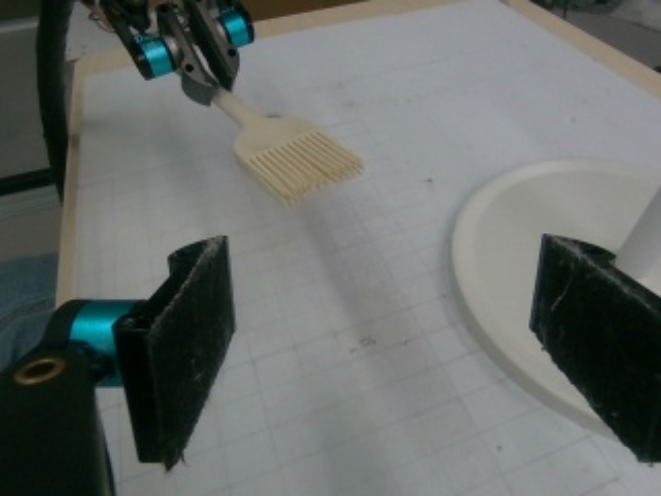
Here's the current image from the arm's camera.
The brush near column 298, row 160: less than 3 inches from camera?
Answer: no
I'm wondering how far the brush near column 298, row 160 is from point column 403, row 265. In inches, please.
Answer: My estimate is 6.0 inches.
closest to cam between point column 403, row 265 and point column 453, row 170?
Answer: Going with point column 403, row 265.
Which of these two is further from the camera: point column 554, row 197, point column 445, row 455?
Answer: That's point column 554, row 197.
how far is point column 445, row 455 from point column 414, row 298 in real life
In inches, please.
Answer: It comes to 3.6 inches.
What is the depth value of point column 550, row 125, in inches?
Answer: It's about 15.0 inches away.
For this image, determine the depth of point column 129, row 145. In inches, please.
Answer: Depth: 15.4 inches.
